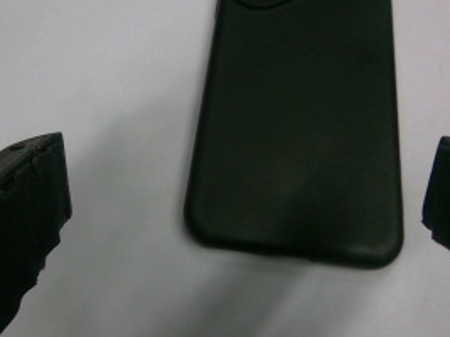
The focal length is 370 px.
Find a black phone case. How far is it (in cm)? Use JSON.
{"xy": [295, 181], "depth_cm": 13.2}
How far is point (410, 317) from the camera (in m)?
0.12
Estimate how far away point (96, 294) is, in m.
0.13
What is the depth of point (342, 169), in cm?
13.4
